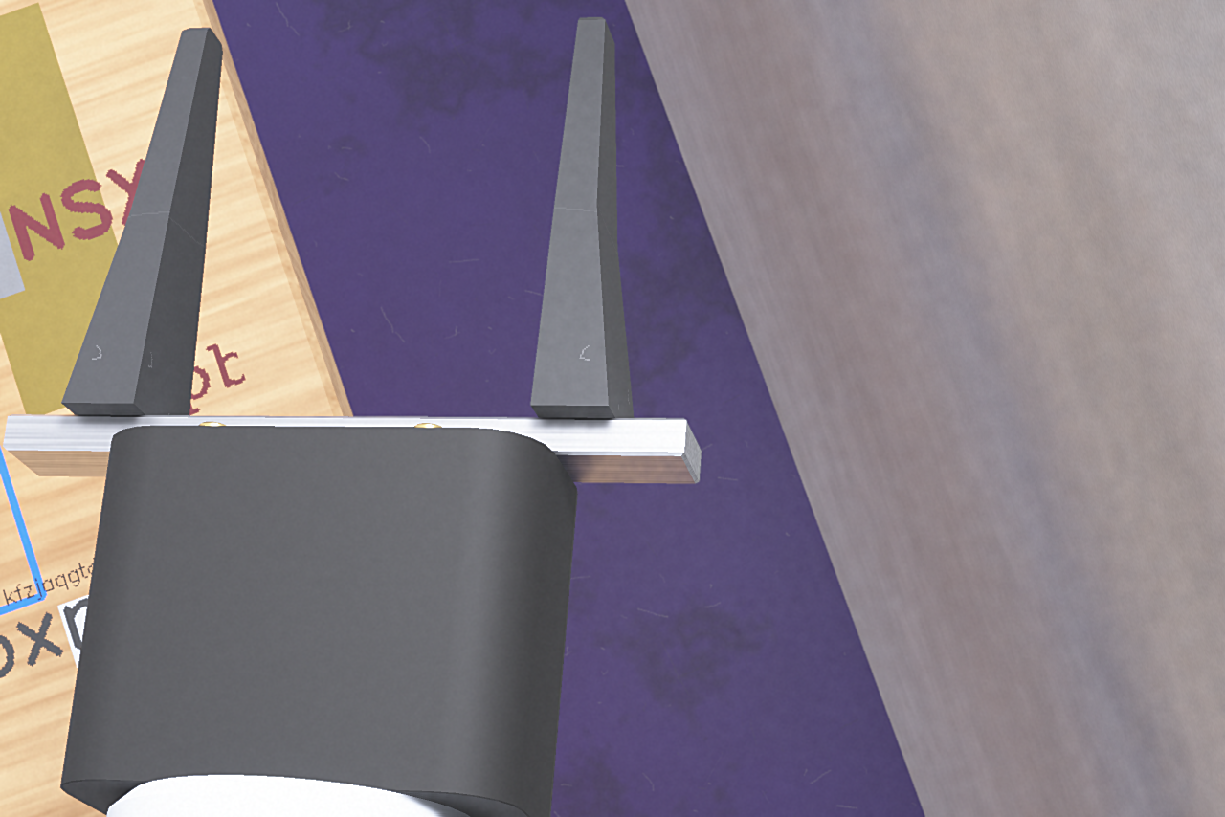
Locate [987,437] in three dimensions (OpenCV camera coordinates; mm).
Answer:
(94, 7, 662)

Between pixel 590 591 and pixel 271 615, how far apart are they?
38.57 inches

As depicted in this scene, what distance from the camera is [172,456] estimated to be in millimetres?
397

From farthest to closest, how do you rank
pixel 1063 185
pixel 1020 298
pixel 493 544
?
pixel 1020 298 → pixel 1063 185 → pixel 493 544

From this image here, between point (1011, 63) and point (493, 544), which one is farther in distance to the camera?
point (1011, 63)

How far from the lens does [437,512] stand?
385mm

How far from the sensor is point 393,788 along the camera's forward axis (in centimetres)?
37.2

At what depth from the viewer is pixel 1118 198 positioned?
426 mm

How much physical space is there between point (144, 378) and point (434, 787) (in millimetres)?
87

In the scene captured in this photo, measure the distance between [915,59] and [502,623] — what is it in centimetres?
23.3

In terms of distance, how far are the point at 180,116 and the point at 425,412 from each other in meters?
0.950

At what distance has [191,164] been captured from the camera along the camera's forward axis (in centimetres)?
43.3

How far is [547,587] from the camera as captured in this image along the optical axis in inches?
15.47

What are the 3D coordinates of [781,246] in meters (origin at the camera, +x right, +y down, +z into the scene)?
(0.066, -0.063, 1.025)

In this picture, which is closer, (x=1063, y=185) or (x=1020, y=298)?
(x=1063, y=185)

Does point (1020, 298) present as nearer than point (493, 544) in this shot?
No

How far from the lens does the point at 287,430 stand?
15.53 inches

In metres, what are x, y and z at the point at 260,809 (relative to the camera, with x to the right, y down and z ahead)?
(-0.049, 0.055, 0.364)

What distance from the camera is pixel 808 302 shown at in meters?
0.998

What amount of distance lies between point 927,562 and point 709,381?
0.482 meters

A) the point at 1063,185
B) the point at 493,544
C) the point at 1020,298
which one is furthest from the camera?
the point at 1020,298

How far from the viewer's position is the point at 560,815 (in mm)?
1344
